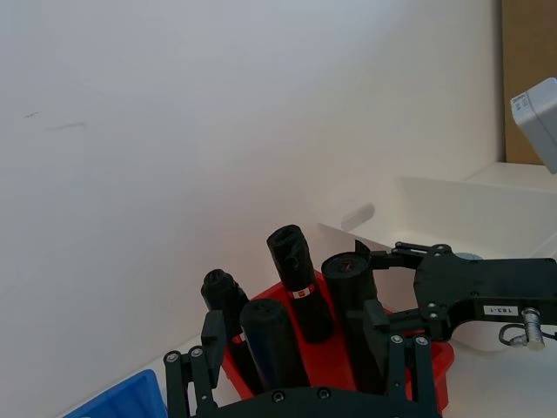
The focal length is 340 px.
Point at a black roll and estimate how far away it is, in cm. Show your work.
Pixel: (274, 344)
Endpoints: (251, 352), (295, 338)
Span in the image = sqrt((295 - 251)^2 + (352 - 338)^2) = 46 px
True span: about 3.9 cm
Distance = focal length * true span / span in the image = 340 * 3.9 / 46 = 28.8 cm
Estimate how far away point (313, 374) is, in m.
0.41
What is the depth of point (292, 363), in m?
0.29
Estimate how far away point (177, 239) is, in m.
0.50
